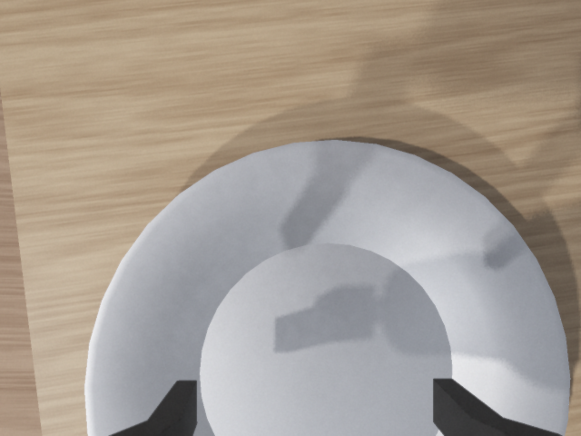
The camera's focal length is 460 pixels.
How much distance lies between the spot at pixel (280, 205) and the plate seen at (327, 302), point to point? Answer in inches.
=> 1.8 in
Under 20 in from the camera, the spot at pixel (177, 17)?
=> Yes
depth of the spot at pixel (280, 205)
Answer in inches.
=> 7.2 in
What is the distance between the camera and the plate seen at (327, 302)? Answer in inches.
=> 7.6 in
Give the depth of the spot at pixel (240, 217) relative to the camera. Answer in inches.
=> 7.1 in
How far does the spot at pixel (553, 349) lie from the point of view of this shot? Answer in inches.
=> 7.3 in
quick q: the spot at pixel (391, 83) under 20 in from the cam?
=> Yes
